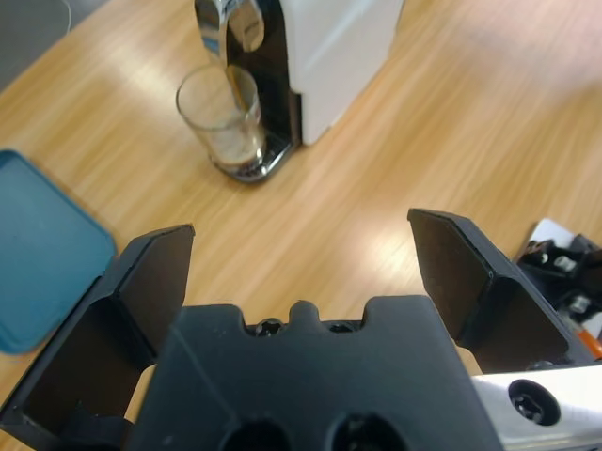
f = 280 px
When you look at this photo, can you tell me which of the two, the teal tray at column 42, row 244 or the little dark coffee at column 237, row 151, is positioned farther away from the camera that took it? Answer in a sentence. That's the teal tray.
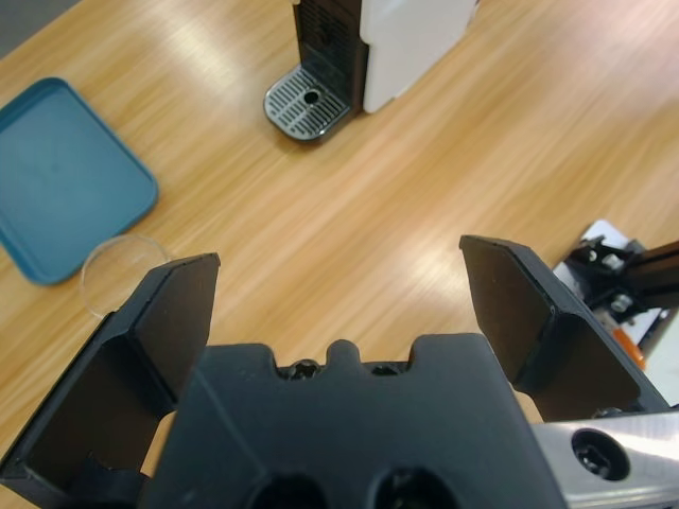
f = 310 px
When you look at this photo, can you tell me which of the two, the tray at column 58, row 175 or pixel column 90, row 449, is positioned farther away from the camera that took it? Answer in a sentence. That's the tray at column 58, row 175.
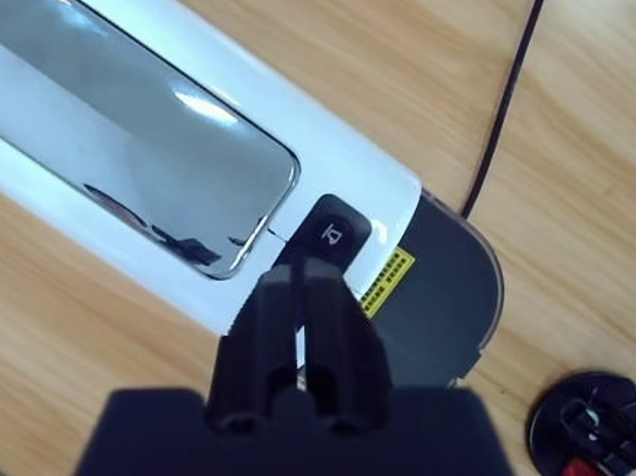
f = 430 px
When you look at this photo, can you tell me which of the two, pixel column 523, row 142 or the black button at column 336, row 230, is positioned farther away from the camera that took it? Answer in a sentence. That's pixel column 523, row 142.
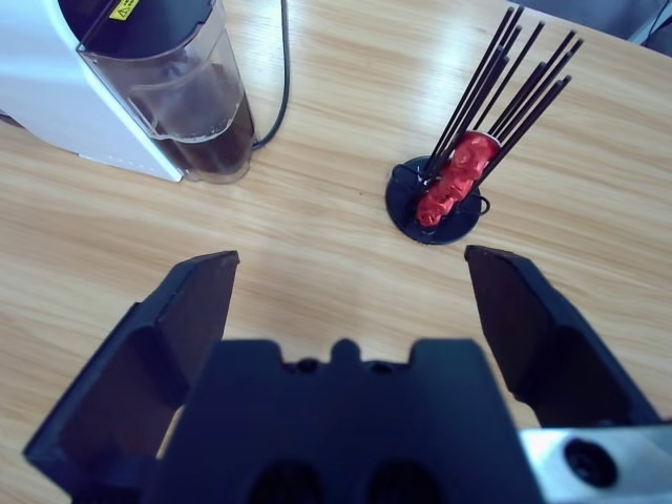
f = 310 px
When you look at this photo, can you tell me which of the two, pixel column 20, row 143 or pixel column 617, row 412, is positioned farther away from the camera that took it? Answer in a sentence. That's pixel column 20, row 143.
